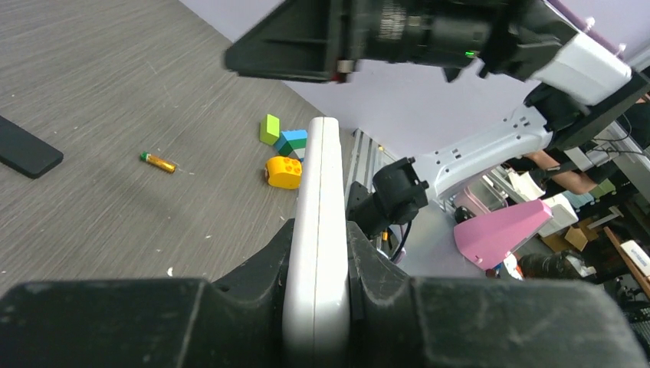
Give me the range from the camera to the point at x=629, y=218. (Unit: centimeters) The camera is 358.1 centimeters from the point at x=629, y=218.
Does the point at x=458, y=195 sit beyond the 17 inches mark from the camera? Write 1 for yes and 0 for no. 1
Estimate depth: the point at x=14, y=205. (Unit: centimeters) That's 30.4 centimeters.
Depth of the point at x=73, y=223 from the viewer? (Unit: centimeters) Roughly 32.5 centimeters from the viewpoint.
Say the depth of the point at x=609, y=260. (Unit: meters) Estimated at 3.099 meters.
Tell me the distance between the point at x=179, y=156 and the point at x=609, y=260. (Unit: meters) Around 3.991 meters, point to point.
